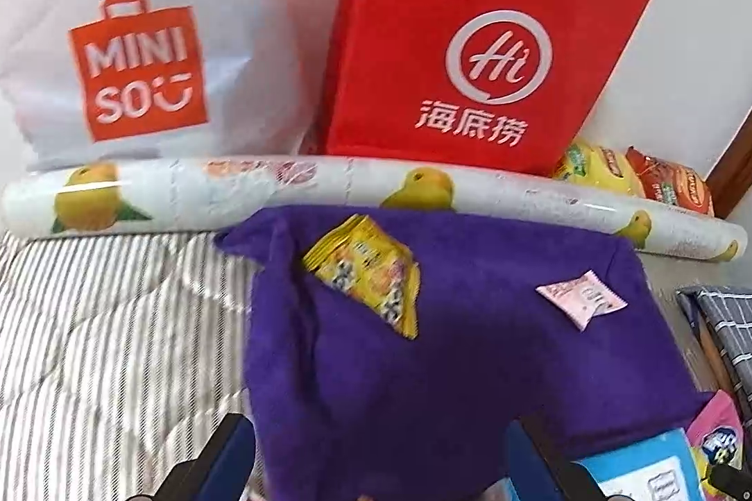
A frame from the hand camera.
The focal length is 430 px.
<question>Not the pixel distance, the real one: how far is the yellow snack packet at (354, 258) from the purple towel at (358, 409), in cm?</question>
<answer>That's roughly 9.3 cm.</answer>
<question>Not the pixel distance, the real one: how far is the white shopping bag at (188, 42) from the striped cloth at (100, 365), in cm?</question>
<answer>That's roughly 20.8 cm.</answer>
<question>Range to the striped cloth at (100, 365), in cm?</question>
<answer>About 22.9 cm from the camera.</answer>
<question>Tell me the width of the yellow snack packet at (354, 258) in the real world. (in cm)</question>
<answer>4.6 cm or so.</answer>
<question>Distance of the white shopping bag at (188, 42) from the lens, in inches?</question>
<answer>7.9 in.</answer>
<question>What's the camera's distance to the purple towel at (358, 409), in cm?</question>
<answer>It's 25.1 cm away.</answer>
